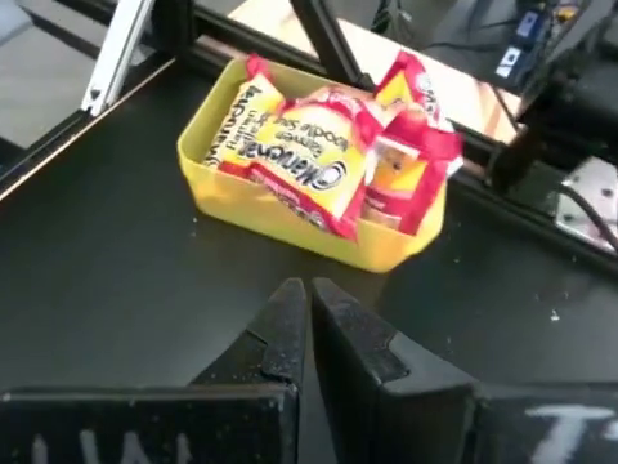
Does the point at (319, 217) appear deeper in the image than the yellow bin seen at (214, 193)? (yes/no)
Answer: no
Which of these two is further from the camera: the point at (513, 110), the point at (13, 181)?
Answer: the point at (513, 110)
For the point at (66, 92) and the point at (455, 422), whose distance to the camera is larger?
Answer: the point at (66, 92)
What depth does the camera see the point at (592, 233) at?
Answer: approximately 368 mm
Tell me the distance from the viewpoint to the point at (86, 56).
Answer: approximately 1507 mm
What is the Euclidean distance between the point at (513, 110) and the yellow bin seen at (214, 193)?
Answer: approximately 332 mm
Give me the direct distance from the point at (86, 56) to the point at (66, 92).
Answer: approximately 213 mm
